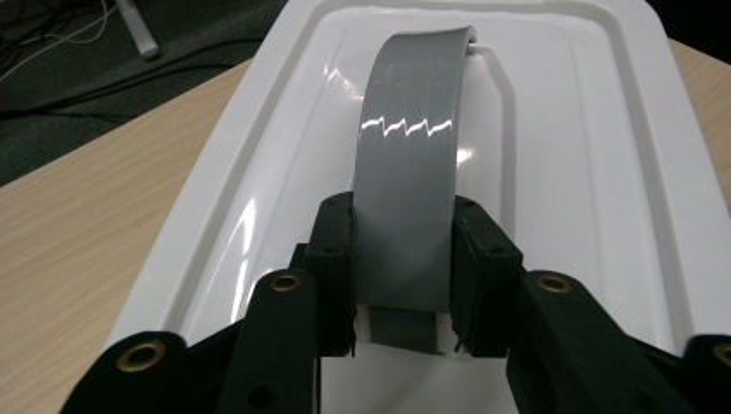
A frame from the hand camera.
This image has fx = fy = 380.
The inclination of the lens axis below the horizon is 58 degrees.
